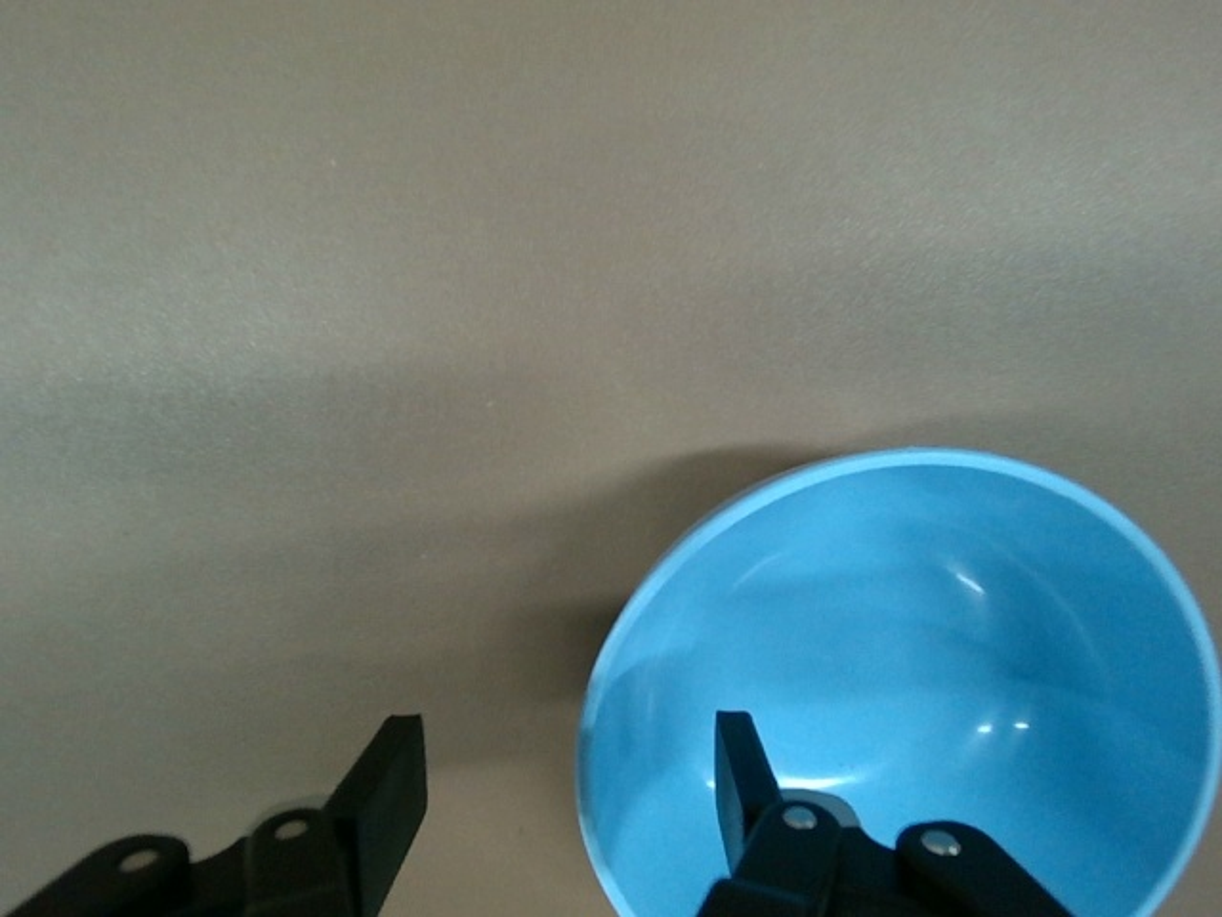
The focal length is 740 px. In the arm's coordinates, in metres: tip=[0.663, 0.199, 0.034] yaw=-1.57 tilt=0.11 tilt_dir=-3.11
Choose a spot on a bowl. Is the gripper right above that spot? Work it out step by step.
Bowl: pixel (938, 631)
Going straight down, the gripper lands at: (570, 746)
Offset right in the picture ≈ 0.094 m
Offset up in the picture ≈ 0.012 m
Picture right, in the arm's axes = (cos(yaw), sin(yaw)) = (cos(-1.57), sin(-1.57)) = (0.001, -1.000)
Picture up, in the arm's axes = (-sin(yaw), cos(yaw)) = (1.000, 0.001)
Move = offset right × picture right + offset up × picture up = 0.094 × (0.001, -1.000) + 0.012 × (1.000, 0.001) = (0.012, -0.094) m
New position = tip + move = (0.663, 0.199) + (0.012, -0.094) = (0.675, 0.105) m
Length of the move = √(0.012² + (-0.094)²) = 0.095 m
Lined up (within 0.02 m)? 0.095 ≥ 0.02, so no
